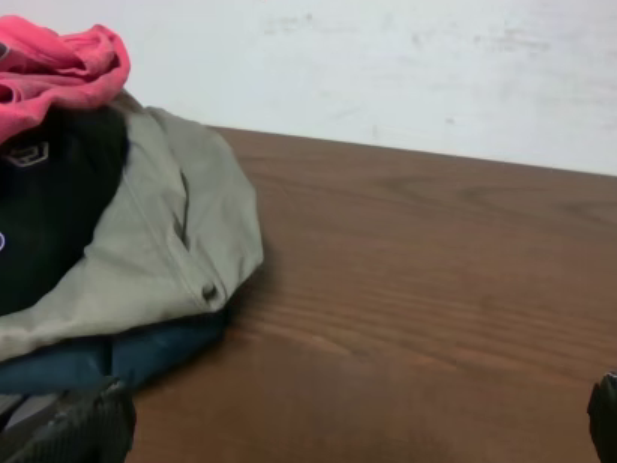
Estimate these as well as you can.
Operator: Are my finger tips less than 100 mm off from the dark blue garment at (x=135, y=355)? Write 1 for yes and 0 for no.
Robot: 0
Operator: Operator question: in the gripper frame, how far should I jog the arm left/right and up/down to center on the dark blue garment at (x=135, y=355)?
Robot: left by 119 mm and down by 100 mm
